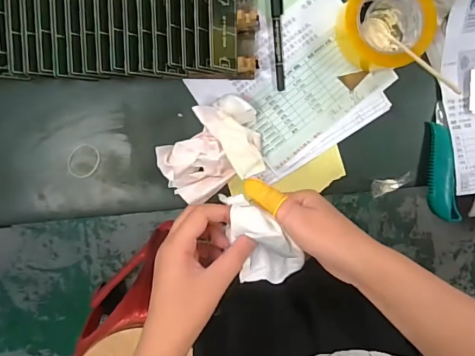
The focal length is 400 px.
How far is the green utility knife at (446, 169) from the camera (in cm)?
53.0
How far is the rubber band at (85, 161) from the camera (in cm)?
51.5
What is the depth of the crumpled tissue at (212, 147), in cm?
49.9
